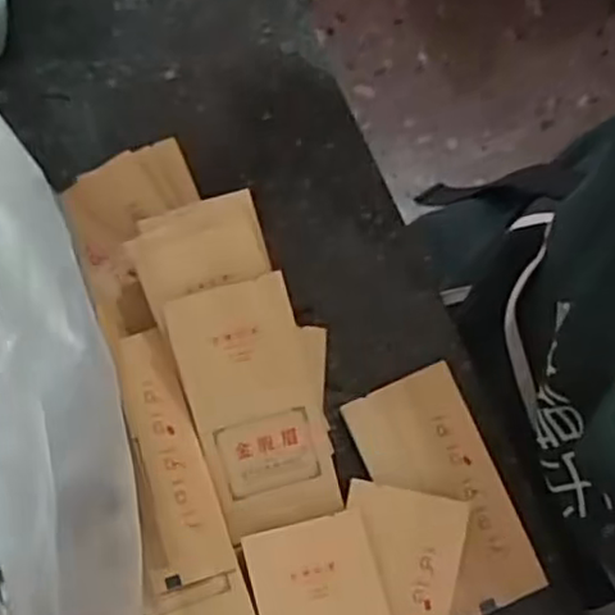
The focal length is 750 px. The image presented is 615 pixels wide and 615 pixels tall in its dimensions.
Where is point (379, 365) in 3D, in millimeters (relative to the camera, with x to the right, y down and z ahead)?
(34, 29, 361)

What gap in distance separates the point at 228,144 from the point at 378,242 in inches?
3.63

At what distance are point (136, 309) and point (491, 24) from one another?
1.160 metres

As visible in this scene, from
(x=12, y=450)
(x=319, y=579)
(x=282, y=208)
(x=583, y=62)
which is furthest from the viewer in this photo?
(x=583, y=62)

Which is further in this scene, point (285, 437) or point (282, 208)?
point (282, 208)

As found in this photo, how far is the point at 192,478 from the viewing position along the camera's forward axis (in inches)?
12.27

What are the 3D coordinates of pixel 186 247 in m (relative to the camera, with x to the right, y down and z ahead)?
(-0.051, -0.024, 0.320)

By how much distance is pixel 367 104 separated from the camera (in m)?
1.282

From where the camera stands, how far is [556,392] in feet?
1.036

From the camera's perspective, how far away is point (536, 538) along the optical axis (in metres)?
0.332

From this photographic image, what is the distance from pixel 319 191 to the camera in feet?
1.278

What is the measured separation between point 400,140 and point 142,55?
0.887 meters

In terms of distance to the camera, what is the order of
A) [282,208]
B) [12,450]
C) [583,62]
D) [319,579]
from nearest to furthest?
[12,450] < [319,579] < [282,208] < [583,62]

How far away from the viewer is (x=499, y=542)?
0.329 m

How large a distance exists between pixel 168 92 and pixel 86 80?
0.044 m

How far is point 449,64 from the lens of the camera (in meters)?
1.317

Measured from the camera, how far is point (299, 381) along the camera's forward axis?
32.1 cm

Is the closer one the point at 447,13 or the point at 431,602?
the point at 431,602

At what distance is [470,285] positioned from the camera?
0.453 m

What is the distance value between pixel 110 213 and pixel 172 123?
0.233ft

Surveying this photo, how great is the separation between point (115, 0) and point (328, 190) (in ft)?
0.521

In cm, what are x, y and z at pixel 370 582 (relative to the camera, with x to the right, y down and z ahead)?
(2.7, 11.5, 30.5)
